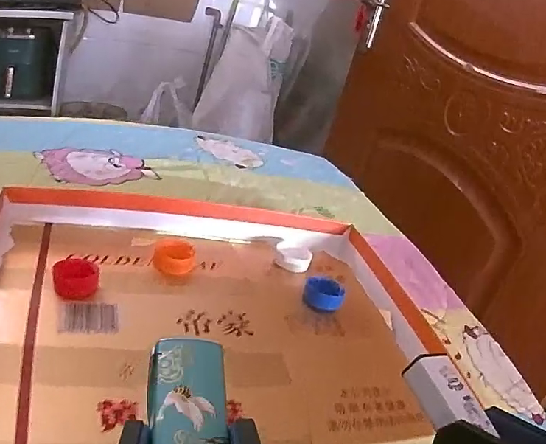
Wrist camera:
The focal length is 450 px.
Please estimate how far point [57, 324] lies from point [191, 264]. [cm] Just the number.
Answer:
11.1
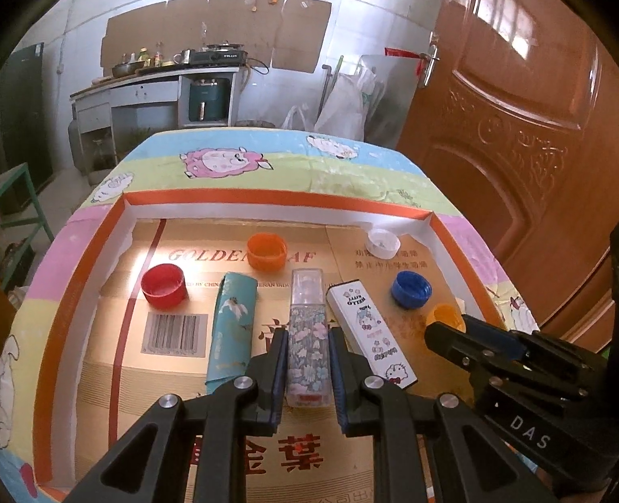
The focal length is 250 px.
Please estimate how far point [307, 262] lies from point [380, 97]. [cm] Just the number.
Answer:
149.8
